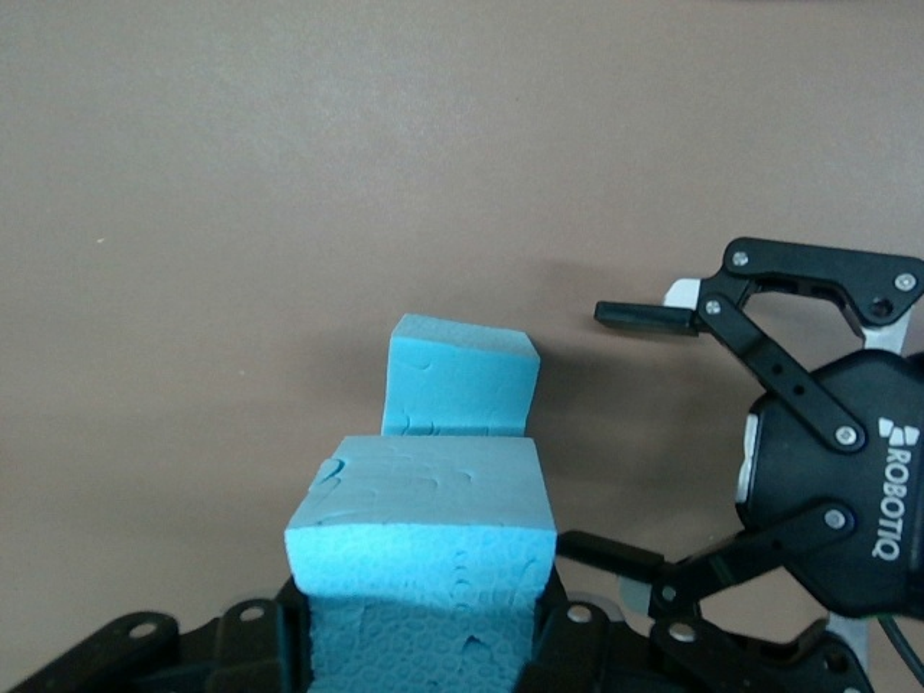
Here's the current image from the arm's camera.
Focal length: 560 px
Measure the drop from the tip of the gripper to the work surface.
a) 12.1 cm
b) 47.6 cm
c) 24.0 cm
a) 12.1 cm
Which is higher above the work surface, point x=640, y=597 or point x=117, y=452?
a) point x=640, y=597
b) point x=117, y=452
a) point x=640, y=597
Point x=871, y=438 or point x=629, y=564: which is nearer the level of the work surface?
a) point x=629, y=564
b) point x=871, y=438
a) point x=629, y=564
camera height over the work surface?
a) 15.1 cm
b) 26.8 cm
b) 26.8 cm
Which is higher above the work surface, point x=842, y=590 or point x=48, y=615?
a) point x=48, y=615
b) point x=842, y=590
b) point x=842, y=590
